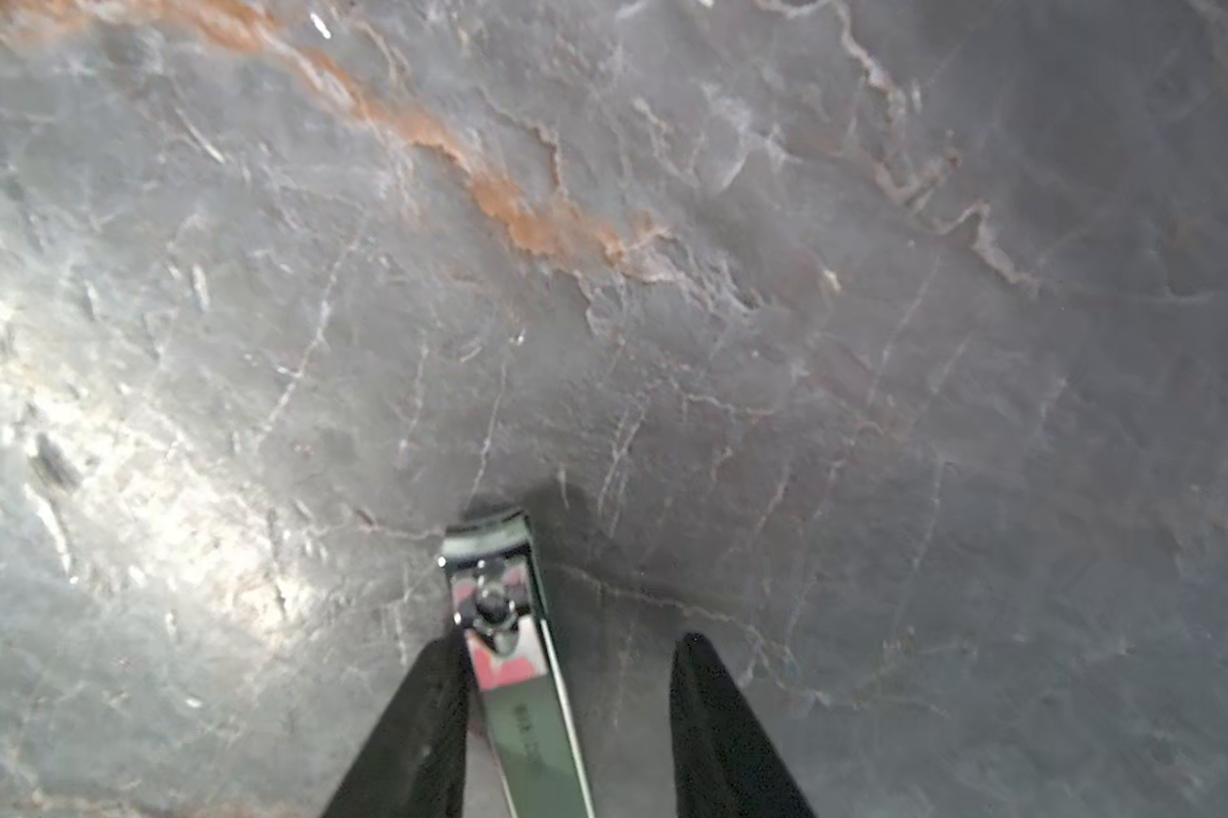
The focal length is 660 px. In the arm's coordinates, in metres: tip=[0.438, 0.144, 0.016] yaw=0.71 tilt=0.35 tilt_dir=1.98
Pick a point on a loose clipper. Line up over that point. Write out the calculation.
Loose clipper: pixel (534, 743)
Where the gripper would land: (571, 669)
Error right in the image ≈ -0.006 m
Error up in the image ≈ -0.011 m
Image right, in the arm's axes = (cos(yaw), sin(yaw)) = (cos(0.71), sin(0.71)) = (0.758, 0.652)
Image up, in the arm's axes = (-sin(yaw), cos(yaw)) = (-0.652, 0.758)
Move = error right * image right + error up * image up = -0.006 * (0.758, 0.652) + (-0.011) * (-0.652, 0.758) = (0.003, -0.012) m
New position = tip + move = (0.438, 0.144) + (0.003, -0.012) = (0.441, 0.132) m
Distance to move = sqrt(0.003^2 + (-0.012)^2) = 0.012 m
Lined up before moving (within 0.02 m)? 0.012 < 0.02, so yes
